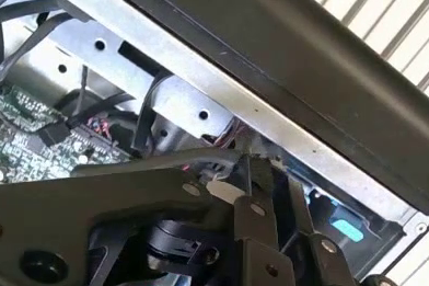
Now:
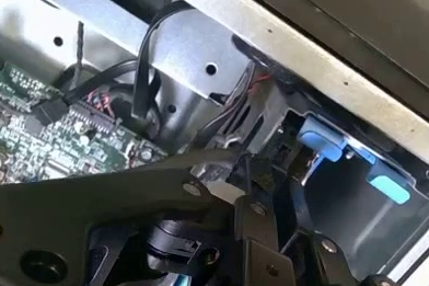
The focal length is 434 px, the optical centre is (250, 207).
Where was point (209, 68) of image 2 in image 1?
[202, 114]
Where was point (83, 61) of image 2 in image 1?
[86, 89]
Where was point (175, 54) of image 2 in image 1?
[173, 100]
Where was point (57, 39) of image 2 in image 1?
[61, 67]
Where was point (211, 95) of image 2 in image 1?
[203, 136]
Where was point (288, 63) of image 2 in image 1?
[269, 134]
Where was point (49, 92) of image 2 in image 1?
[52, 115]
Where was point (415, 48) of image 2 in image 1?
[368, 128]
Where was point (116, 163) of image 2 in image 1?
hidden
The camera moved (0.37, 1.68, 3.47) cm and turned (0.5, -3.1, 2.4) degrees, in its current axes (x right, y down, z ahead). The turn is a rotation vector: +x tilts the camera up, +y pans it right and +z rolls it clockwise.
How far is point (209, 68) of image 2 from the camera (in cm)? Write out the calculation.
Match in image 1: (202, 114)
Lens distortion: small
Corrected for the turn = (202, 114) rotated by (-0.5, 3.1, -2.4) degrees = (222, 120)
Shift in y = 120 - 68 = 52 px
Pixels from centre = 120 - 207 = -87 px
Depth = (focal length · move down - pixels from centre · move ahead) / shift = (434 · 1.68 - (-87) · 3.47) / 52 = (729.12 - (-301.89)) / 52 = 1031.01 / 52 = 19.8 cm
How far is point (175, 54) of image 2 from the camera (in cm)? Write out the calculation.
Match in image 1: (173, 100)
Lens distortion: small
Corrected for the turn = (173, 100) rotated by (-0.5, 3.1, -2.4) degrees = (193, 108)
Shift in y = 108 - 54 = 54 px
Pixels from centre = 108 - 207 = -99 px
Depth = (focal length · move down - pixels from centre · move ahead) / shift = (434 · 1.68 - (-99) · 3.47) / 54 = (729.12 - (-343.53)) / 54 = 1072.65 / 54 = 19.9 cm
